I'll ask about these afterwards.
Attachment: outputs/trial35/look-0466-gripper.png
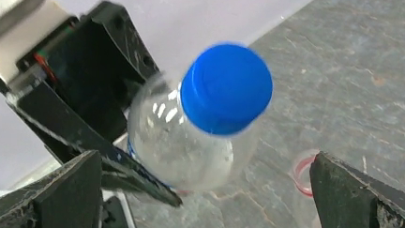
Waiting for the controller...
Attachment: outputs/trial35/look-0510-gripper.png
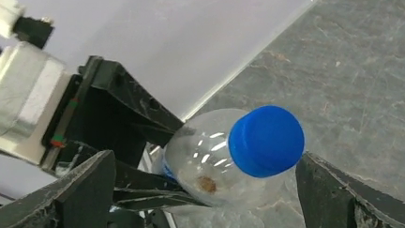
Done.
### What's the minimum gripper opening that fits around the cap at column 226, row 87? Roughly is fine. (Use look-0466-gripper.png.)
Roughly 3cm

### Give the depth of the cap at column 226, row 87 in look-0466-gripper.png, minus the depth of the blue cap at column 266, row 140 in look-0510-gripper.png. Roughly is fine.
-3cm

